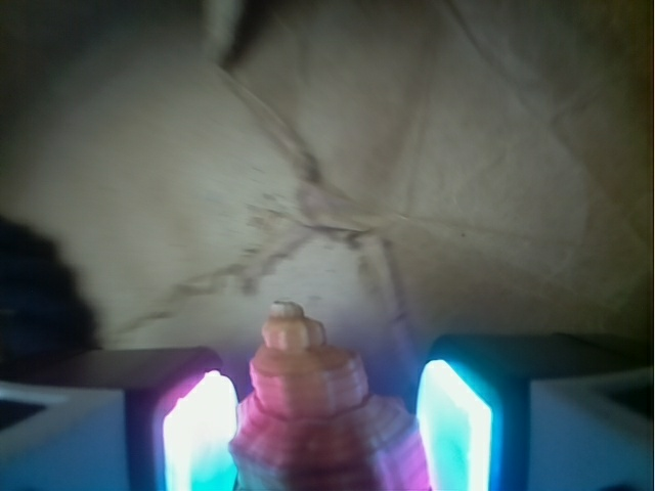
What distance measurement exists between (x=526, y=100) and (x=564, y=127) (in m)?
0.010

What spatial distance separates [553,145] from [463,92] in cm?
2.4

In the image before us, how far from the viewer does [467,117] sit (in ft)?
0.246

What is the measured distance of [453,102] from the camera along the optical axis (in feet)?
0.246

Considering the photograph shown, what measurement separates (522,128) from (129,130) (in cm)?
9.5

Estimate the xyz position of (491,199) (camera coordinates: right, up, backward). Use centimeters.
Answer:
(4.2, 1.2, -7.7)

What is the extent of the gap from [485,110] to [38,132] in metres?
0.112

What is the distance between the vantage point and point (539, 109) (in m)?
0.072

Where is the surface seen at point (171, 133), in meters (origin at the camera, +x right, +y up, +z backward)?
(-0.035, 0.030, -0.084)

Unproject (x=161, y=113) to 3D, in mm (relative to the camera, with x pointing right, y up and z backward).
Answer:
(-38, 35, -83)

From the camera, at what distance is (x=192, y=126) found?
8.3cm

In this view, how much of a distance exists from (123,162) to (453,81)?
8.3cm

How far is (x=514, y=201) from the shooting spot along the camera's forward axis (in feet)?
0.249

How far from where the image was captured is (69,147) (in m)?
0.084

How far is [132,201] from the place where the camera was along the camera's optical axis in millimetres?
86

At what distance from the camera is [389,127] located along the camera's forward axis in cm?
7.8

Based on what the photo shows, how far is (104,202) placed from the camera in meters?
0.086

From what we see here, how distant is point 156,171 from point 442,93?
7.2cm
